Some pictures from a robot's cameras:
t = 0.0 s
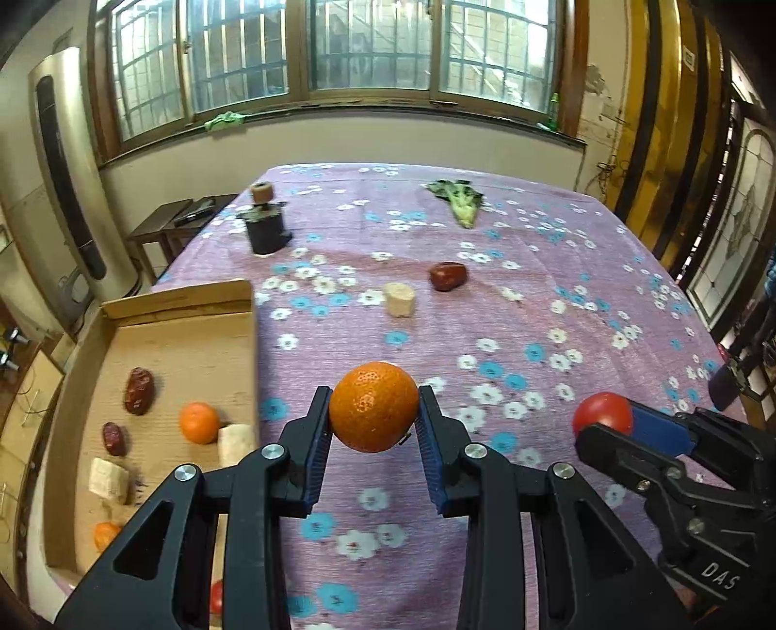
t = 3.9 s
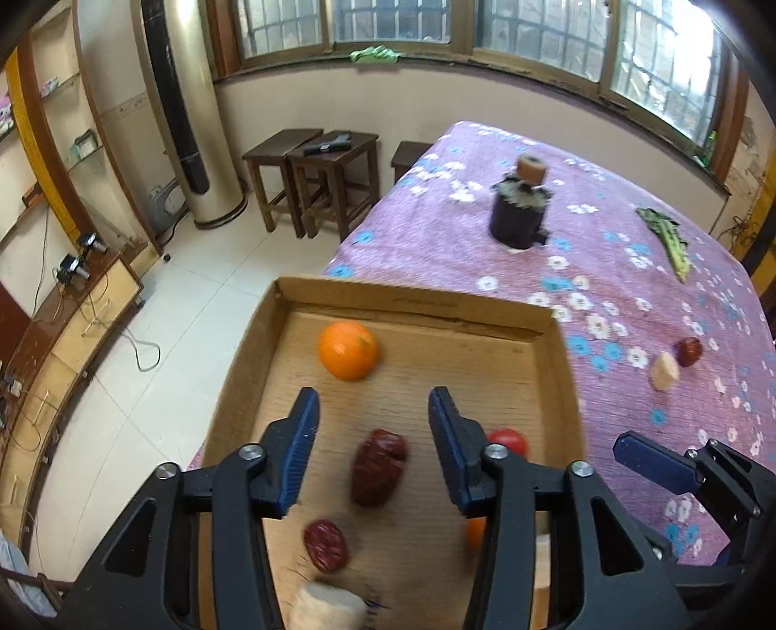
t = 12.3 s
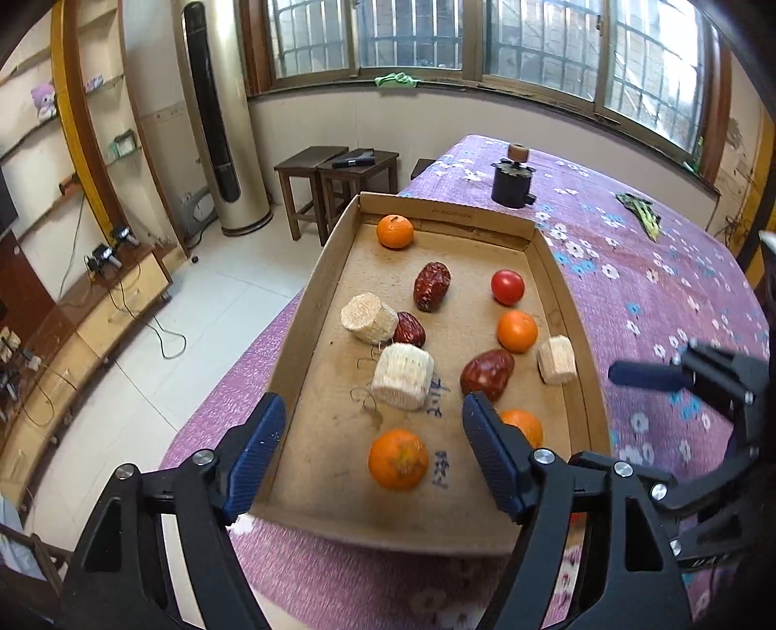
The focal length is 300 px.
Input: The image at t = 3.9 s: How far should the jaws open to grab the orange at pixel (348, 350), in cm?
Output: 3.9 cm
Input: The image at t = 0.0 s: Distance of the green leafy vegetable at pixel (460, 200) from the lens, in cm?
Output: 47.4 cm
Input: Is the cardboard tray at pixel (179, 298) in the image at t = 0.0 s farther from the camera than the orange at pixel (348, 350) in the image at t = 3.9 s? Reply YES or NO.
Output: YES
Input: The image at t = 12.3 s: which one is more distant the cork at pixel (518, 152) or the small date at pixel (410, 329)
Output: The cork
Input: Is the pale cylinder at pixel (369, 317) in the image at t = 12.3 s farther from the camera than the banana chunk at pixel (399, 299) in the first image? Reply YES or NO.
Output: NO
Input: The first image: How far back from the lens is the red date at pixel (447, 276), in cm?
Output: 31.8 cm
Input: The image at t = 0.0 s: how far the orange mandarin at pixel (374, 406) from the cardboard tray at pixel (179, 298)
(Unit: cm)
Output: 27.7 cm
